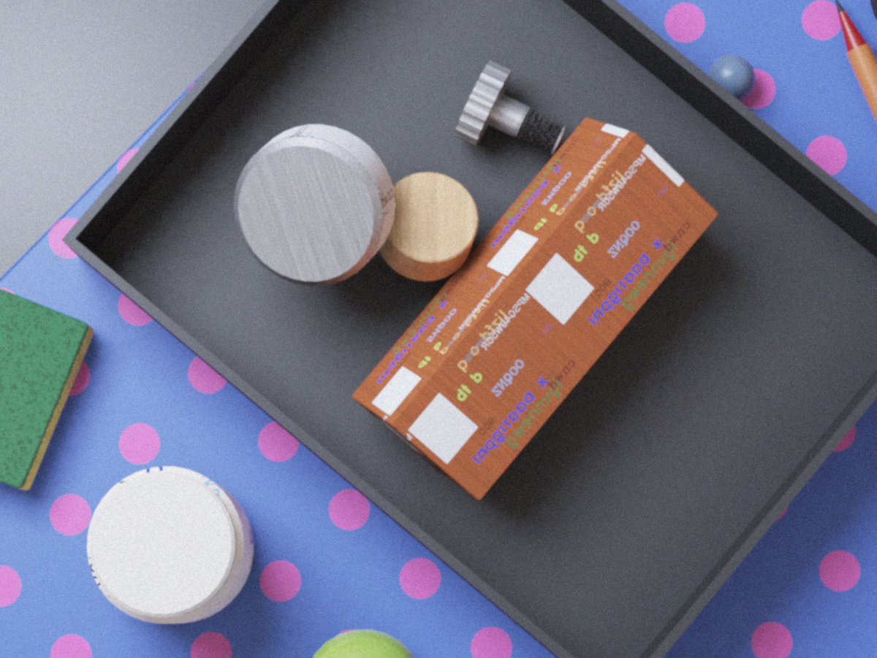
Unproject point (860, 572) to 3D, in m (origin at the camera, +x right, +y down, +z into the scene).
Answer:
(0.241, 0.139, 1.616)

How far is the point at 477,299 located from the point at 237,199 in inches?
5.62

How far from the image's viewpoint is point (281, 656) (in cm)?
161.2

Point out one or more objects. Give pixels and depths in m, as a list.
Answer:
- box [536,304]: 1.543 m
- ball [734,75]: 1.617 m

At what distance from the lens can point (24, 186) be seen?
7.732 feet

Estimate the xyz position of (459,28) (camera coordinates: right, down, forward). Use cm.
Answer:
(1.2, -17.4, 164.5)

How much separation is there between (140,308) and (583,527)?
0.932ft

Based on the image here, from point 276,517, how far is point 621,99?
31.3 centimetres

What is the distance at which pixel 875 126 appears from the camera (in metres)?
1.641

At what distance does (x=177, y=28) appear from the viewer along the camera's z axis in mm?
2370

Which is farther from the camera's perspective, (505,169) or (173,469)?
(505,169)

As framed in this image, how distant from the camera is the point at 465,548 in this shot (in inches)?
63.57

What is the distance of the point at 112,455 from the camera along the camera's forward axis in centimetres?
162.3

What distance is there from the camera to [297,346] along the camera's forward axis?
162.6 centimetres

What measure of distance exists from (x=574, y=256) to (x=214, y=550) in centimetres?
25.2

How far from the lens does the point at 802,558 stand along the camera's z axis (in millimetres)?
1617
